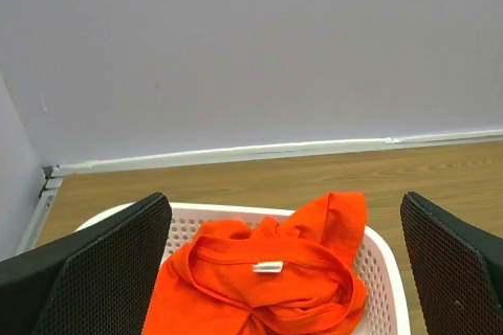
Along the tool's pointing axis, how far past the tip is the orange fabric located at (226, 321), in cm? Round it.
Ignoring sideways offset, the orange fabric located at (226, 321) is ahead of the fingertips along the approach axis by 4 centimeters.
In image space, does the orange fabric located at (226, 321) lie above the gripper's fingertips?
No.
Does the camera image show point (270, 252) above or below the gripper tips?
Point (270, 252) appears below the gripper tips in the camera image.
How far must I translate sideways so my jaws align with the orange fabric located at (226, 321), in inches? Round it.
To line the gripper up with the orange fabric located at (226, 321), it needs to move 3 inches to the left.
